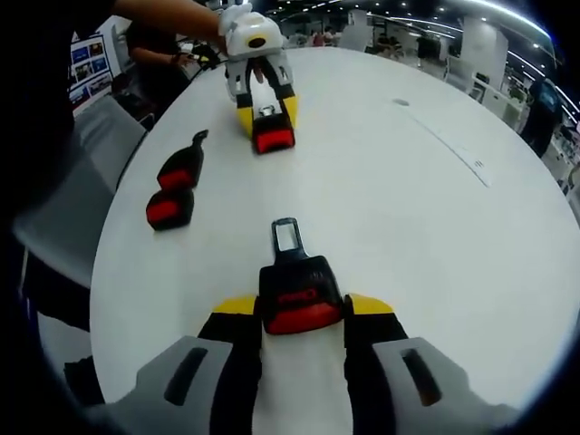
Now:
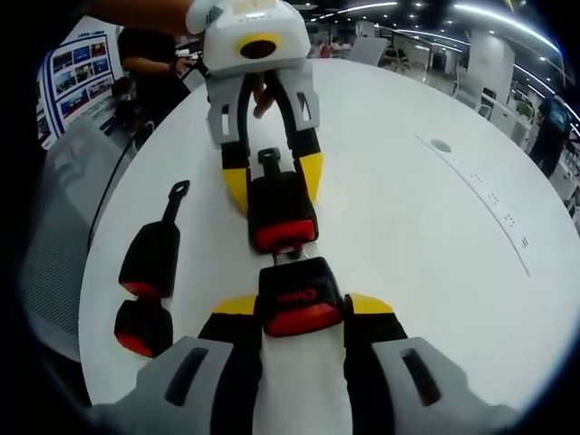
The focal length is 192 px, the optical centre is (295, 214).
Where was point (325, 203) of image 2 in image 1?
[302, 130]
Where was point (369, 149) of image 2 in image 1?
[337, 105]
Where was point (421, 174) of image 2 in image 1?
[377, 116]
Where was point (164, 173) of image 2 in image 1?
[184, 132]
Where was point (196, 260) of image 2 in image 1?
[215, 165]
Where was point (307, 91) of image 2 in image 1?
[284, 65]
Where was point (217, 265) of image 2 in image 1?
[230, 164]
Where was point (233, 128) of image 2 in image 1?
[243, 87]
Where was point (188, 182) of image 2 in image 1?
[206, 131]
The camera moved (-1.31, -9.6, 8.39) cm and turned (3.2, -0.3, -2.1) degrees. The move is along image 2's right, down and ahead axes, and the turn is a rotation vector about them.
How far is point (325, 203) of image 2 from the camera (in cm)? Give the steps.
Same point in image 1: (302, 130)
Lens distortion: too large to triangulate
Depth by eye: about 18.3 cm
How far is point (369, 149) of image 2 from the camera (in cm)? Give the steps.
Same point in image 1: (337, 105)
Lens distortion: too large to triangulate
Depth by eye: about 24.0 cm
